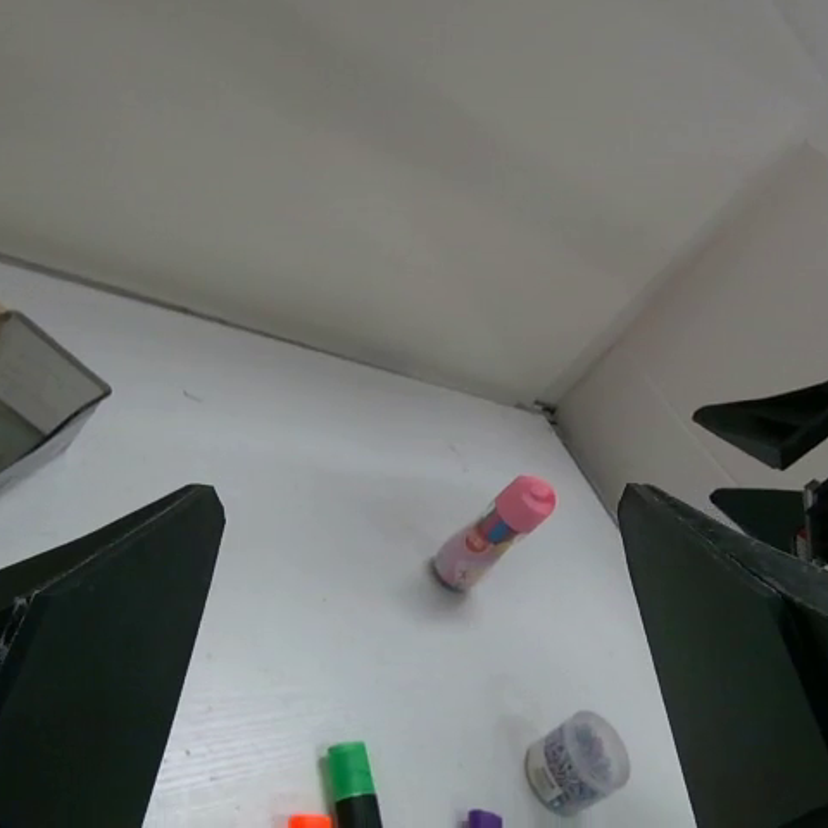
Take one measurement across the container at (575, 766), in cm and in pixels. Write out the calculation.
Actual span ≈ 7.4 cm
Edges: (535, 792), (618, 737)
Span in pixels = √((618 - 535)² + (792 - 737)²) = 100 px
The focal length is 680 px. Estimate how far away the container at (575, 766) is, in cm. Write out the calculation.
Distance from the camera = focal length × actual span / span in pixels = 680 × 7.4 / 100 = 50.3 cm
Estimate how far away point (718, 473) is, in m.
0.901
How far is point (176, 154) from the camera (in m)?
0.572
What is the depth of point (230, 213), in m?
0.630
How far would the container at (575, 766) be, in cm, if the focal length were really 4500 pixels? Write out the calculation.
Distance from the camera = focal length × actual span / span in pixels = 4500 × 7.4 / 100 = 333.0 cm
